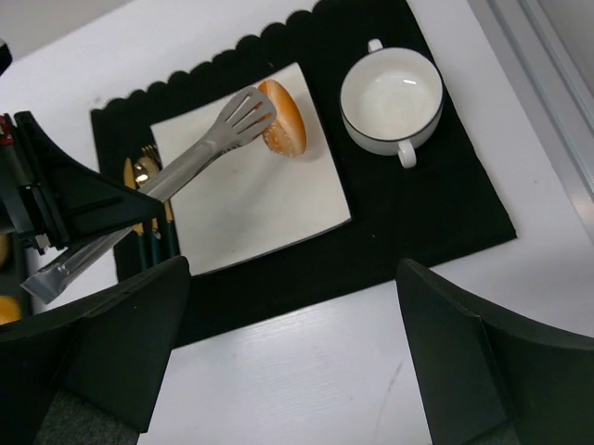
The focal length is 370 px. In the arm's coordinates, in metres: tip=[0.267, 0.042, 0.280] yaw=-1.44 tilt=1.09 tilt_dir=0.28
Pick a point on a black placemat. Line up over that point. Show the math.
Black placemat: at (436, 212)
Spot straight below the gripper: (365, 284)
Gap right in the picture ≈ 0.077 m
Gap up in the picture ≈ 0.075 m
Picture right, in the arm's axes = (cos(yaw), sin(yaw)) = (cos(-1.44), sin(-1.44)) = (0.130, -0.991)
Picture up, in the arm's axes = (-sin(yaw), cos(yaw)) = (0.991, 0.130)
Move = gap right · picture right + gap up · picture up = 0.077 · (0.130, -0.991) + 0.075 · (0.991, 0.130) = (0.084, -0.067) m
Target = tip + move = (0.267, 0.042) + (0.084, -0.067) = (0.351, -0.025) m
Distance to move = √(0.084² + (-0.067)²) = 0.107 m
Already lined up (within 0.02 m)? 0.107 ≥ 0.02, so no
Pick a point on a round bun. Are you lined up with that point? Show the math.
Round bun: at (285, 138)
Spot straight below the gripper: (365, 284)
Gap right in the picture ≈ -0.073 m
Gap up in the picture ≈ 0.151 m
Picture right, in the arm's axes = (cos(yaw), sin(yaw)) = (cos(-1.44), sin(-1.44)) = (0.130, -0.991)
Picture up, in the arm's axes = (-sin(yaw), cos(yaw)) = (0.991, 0.130)
Move = gap right · picture right + gap up · picture up = -0.073 · (0.130, -0.991) + 0.151 · (0.991, 0.130) = (0.140, 0.092) m
Target = tip + move = (0.267, 0.042) + (0.140, 0.092) = (0.407, 0.134) m
Distance to move = √(0.140² + 0.092²) = 0.168 m
Lined up (within 0.02 m)? 0.168 ≥ 0.02, so no
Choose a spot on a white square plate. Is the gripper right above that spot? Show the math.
White square plate: at (258, 201)
Spot straight below the gripper: (365, 284)
Gap right in the picture ≈ -0.123 m
Gap up in the picture ≈ 0.098 m
Picture right, in the arm's axes = (cos(yaw), sin(yaw)) = (cos(-1.44), sin(-1.44)) = (0.130, -0.991)
Picture up, in the arm's axes = (-sin(yaw), cos(yaw)) = (0.991, 0.130)
Move = gap right · picture right + gap up · picture up = -0.123 · (0.130, -0.991) + 0.098 · (0.991, 0.130) = (0.081, 0.135) m
Target = tip + move = (0.267, 0.042) + (0.081, 0.135) = (0.348, 0.177) m
Distance to move = √(0.081² + 0.135²) = 0.157 m
Lined up (within 0.02 m)? 0.157 ≥ 0.02, so no
